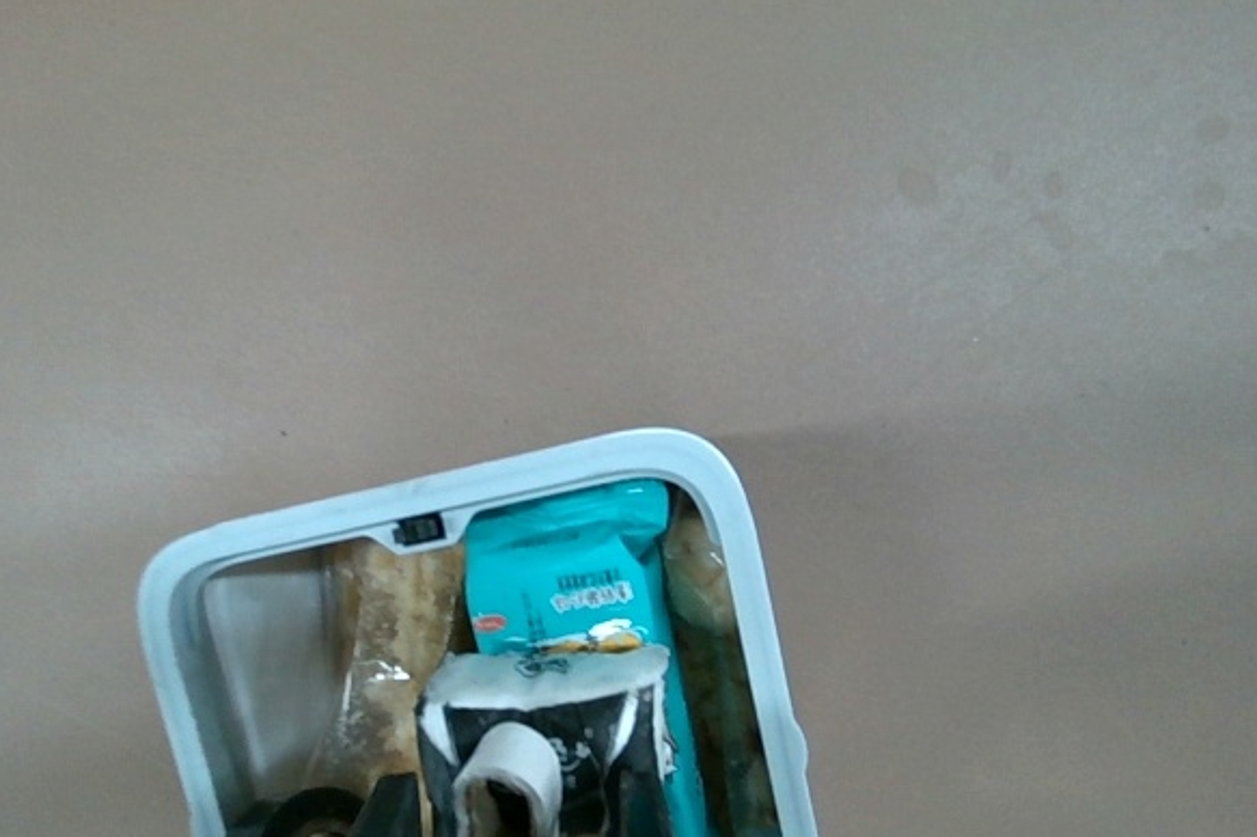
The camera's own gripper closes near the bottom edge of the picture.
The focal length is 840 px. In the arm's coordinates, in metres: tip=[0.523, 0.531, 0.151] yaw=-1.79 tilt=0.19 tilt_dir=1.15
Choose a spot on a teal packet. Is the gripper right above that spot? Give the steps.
Teal packet: at (563, 568)
Spot straight below the gripper: (517, 816)
Offset right in the picture: about 0.003 m
Offset up in the picture: about 0.044 m
Picture right, in the arm's axes = (cos(yaw), sin(yaw)) = (cos(-1.79), sin(-1.79)) = (-0.217, -0.976)
Picture up, in the arm's axes = (-sin(yaw), cos(yaw)) = (0.976, -0.217)
Move = offset right * picture right + offset up * picture up = 0.003 * (-0.217, -0.976) + 0.044 * (0.976, -0.217) = (0.042, -0.012) m
Goal = tip + move = (0.523, 0.531) + (0.042, -0.012) = (0.565, 0.519) m
Distance to move = sqrt(0.042^2 + (-0.012)^2) = 0.044 m
Lined up (within 0.02 m)? 0.044 >= 0.02, so no
